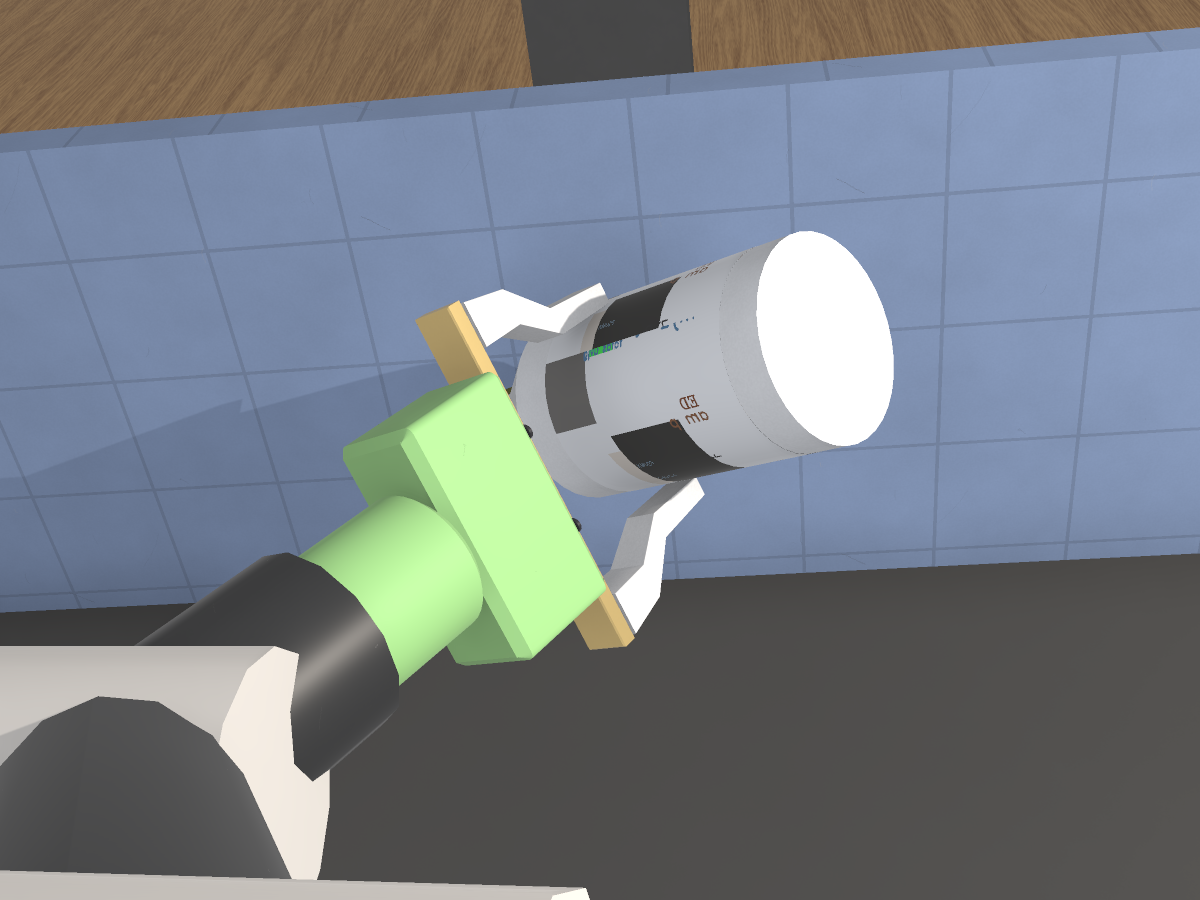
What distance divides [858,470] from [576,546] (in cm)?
19.2

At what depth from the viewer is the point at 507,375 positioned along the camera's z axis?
0.566 m

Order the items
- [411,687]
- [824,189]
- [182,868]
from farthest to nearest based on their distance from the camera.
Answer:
[411,687] → [824,189] → [182,868]

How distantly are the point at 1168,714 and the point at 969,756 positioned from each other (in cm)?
7.9

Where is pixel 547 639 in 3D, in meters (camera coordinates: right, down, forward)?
(-0.016, 0.057, 0.418)

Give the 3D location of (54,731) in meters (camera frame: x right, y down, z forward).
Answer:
(-0.113, 0.058, 0.287)

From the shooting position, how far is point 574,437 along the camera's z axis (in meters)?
0.476

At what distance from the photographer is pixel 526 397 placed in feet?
1.602

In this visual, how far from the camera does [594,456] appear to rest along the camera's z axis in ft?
1.563

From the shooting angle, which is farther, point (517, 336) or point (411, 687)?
point (411, 687)

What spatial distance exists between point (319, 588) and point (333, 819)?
0.202 metres

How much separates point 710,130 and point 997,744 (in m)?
0.254

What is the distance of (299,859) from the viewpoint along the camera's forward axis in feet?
1.139

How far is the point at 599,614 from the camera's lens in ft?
1.485

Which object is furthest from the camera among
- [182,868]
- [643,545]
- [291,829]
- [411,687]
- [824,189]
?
[411,687]

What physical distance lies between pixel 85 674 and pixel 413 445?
0.372 feet

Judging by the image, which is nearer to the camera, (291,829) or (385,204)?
(291,829)

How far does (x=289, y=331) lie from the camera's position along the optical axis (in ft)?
1.835

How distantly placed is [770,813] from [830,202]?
227mm

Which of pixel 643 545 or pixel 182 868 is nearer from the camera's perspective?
pixel 182 868

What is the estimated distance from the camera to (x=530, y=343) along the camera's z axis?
49.8cm

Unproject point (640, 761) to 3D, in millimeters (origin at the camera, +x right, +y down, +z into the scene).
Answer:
(16, 121, 539)

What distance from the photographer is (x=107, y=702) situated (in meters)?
0.307
